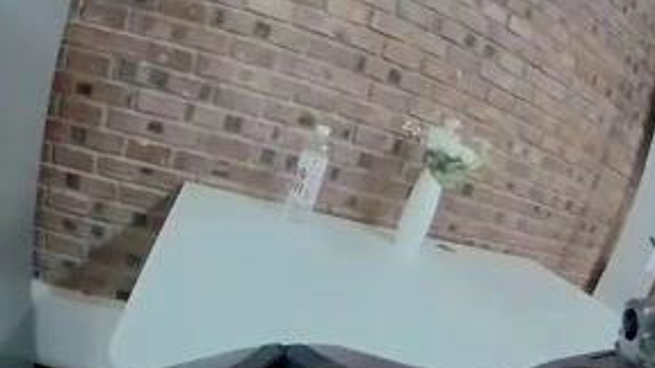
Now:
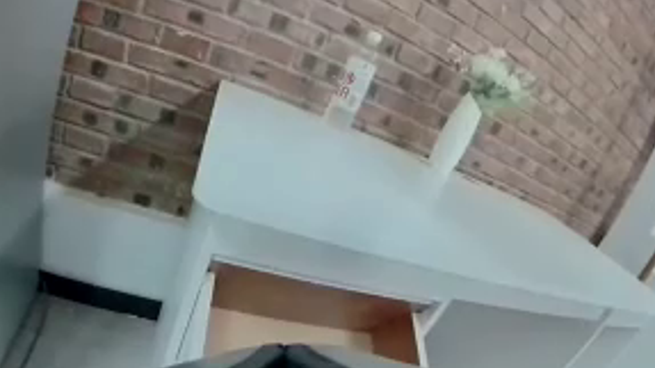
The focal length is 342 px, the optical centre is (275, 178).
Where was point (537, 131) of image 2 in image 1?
[513, 184]
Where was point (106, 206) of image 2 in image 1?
[91, 303]
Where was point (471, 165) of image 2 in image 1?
[446, 229]
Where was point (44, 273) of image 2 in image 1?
[39, 366]
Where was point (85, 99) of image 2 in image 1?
[63, 208]
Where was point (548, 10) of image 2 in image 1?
[507, 64]
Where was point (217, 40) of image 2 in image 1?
[178, 146]
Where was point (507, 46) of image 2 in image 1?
[468, 109]
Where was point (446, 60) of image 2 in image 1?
[404, 134]
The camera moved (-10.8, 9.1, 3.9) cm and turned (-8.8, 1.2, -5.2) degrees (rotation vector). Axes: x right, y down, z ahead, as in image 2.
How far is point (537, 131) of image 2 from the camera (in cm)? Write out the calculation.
In image 1: (513, 184)
Lens distortion: too large to triangulate
Depth: about 97.5 cm
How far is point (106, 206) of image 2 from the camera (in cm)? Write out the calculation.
In image 1: (91, 303)
Lens distortion: too large to triangulate
Depth: about 82.3 cm
